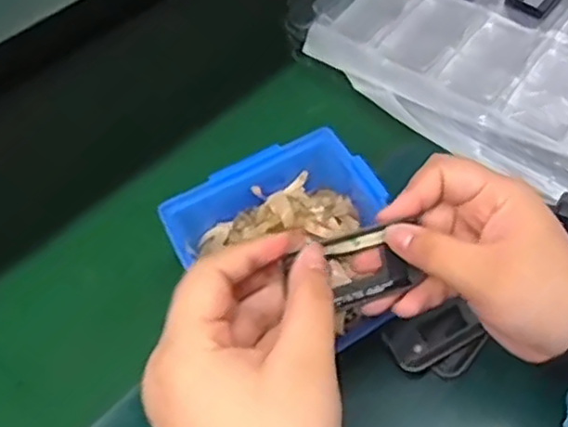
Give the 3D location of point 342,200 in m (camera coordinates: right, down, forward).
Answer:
(0.041, -0.009, 0.455)

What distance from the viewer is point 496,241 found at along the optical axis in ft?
1.058

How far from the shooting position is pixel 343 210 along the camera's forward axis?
45.4 cm

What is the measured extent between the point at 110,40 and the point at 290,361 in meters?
0.588

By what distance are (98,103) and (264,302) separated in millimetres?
517

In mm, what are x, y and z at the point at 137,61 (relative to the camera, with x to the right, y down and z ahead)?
(-157, -174, 801)

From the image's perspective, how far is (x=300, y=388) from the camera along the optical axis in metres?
0.293

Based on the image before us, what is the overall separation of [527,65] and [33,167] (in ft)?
1.746

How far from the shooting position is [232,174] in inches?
18.05

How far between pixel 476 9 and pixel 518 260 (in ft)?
0.962

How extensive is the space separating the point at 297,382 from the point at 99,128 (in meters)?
0.575

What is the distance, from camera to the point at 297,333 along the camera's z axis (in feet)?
0.994

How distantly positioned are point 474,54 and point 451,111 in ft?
0.209

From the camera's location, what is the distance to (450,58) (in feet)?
1.665

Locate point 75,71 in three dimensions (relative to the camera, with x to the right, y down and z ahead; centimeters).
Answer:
(-21.7, -15.9, 78.9)

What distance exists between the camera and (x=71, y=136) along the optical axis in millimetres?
796

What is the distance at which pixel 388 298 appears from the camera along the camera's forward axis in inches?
13.81

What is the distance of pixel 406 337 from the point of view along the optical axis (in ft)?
1.400
